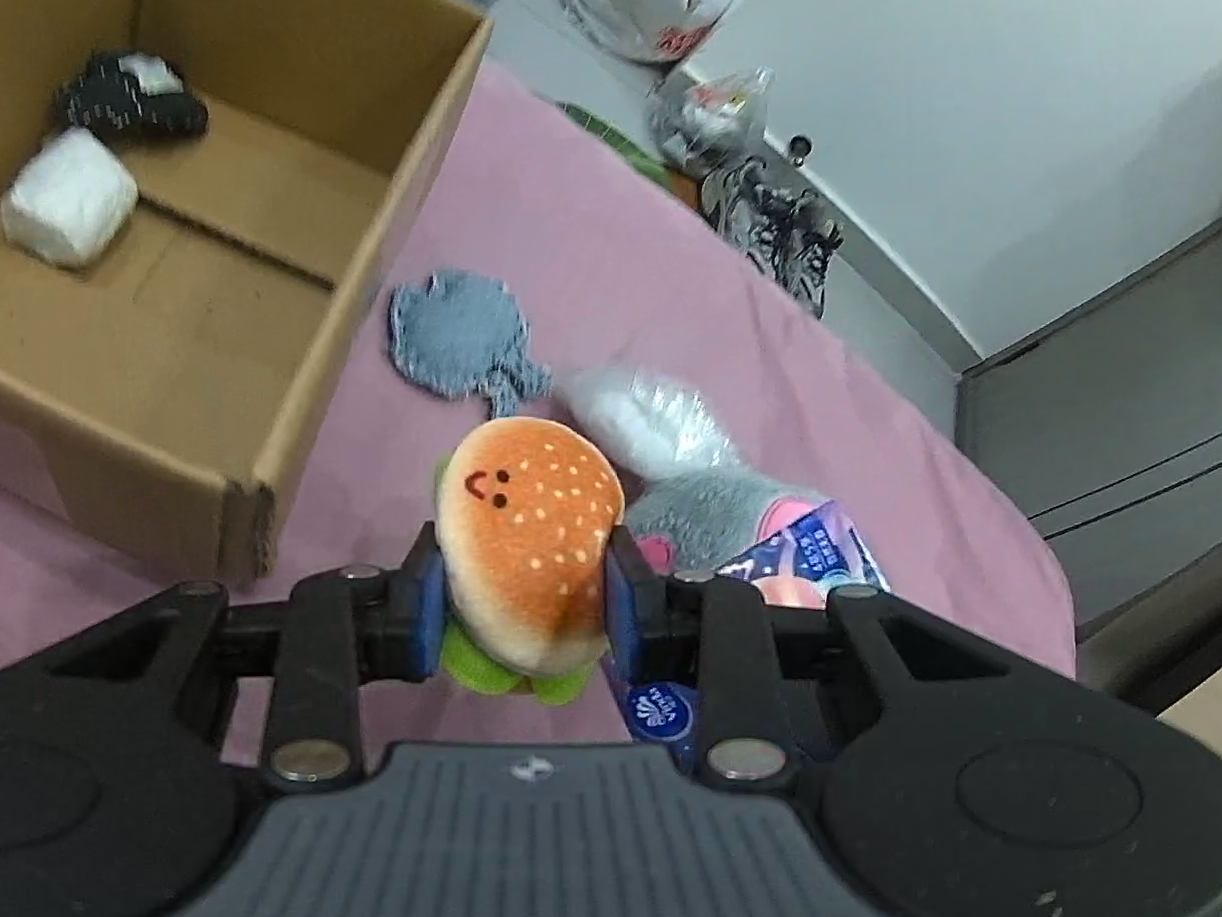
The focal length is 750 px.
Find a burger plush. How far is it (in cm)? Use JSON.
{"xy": [526, 549], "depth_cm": 13.6}
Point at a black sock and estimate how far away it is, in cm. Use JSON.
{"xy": [128, 97], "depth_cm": 23.3}
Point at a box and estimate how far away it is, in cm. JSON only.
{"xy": [298, 387], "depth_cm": 14.3}
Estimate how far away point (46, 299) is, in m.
0.214
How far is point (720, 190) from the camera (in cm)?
114.3
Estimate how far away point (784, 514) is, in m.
0.246
